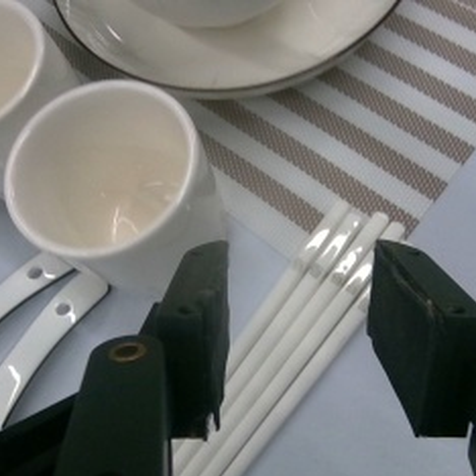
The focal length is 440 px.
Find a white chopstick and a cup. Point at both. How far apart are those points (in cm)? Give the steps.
White chopstick: pixel (247, 418), depth ≈ 17.2 cm
Cup: pixel (114, 202), depth ≈ 18.6 cm
Difference across the image ≈ 10.2 cm
Depth difference = 18.6 - 17.2 = 1.4 cm
Straight-line distance = √(difference across the image² + depth difference²) = √(10.2² + 1.4²) = 10.3 cm
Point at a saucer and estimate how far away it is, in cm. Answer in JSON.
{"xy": [243, 60], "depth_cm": 22.3}
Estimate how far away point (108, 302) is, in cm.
19.4
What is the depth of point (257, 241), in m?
0.197
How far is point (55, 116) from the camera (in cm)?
14.7
